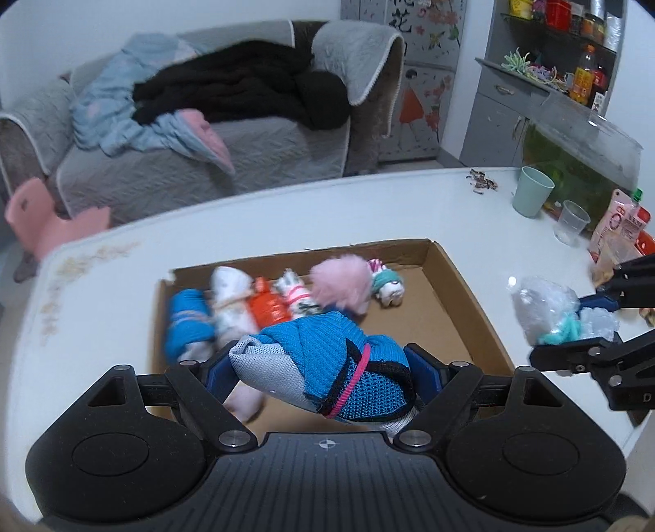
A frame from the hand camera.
Seen from the camera, the spot at pixel x=152, y=182 lies at a depth of 905 millimetres.
The z-distance from the camera to the spot at pixel x=285, y=95 is 966 millimetres.
Depth comparison of the spot at pixel x=337, y=441 and the spot at pixel x=375, y=342: the farther is the spot at pixel x=375, y=342.
From the spot at pixel x=285, y=95 to the spot at pixel x=310, y=496 it is 1164 millimetres.
